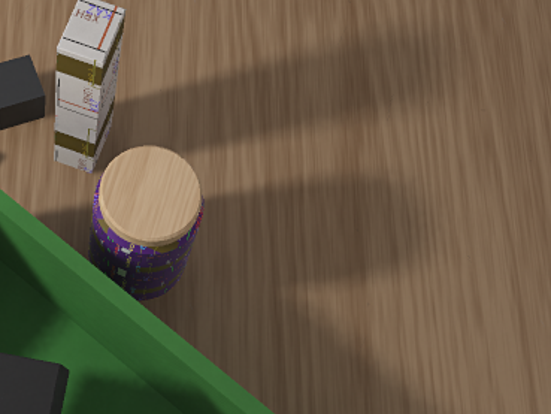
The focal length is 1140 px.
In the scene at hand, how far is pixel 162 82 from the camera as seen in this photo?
100.9 cm

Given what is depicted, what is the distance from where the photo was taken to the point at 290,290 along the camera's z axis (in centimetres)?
95.8

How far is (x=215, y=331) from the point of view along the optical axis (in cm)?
93.3

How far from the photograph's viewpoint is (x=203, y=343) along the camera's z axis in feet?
3.04
